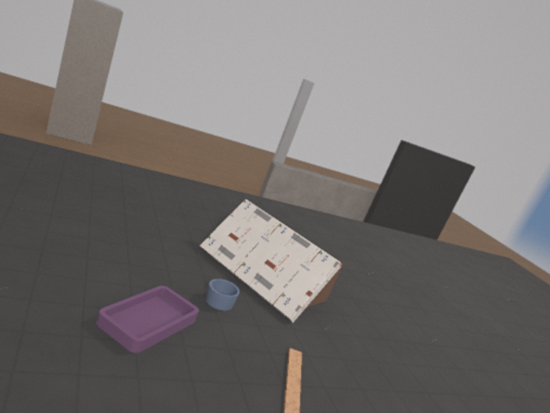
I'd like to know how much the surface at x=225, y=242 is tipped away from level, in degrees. ~50 degrees
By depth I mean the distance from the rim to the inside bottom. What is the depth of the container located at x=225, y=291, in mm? ~14mm
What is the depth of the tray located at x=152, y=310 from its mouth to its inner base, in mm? ~8mm
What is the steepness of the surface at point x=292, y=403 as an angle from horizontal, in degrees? ~0 degrees
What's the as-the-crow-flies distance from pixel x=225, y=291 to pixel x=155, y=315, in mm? ~99mm
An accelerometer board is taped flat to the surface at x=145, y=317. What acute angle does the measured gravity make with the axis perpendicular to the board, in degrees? ~0 degrees
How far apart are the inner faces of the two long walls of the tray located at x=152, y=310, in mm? ~42mm
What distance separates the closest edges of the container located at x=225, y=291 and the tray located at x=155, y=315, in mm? ~32mm
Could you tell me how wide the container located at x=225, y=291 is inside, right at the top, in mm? ~29mm
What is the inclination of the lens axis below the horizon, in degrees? ~17 degrees
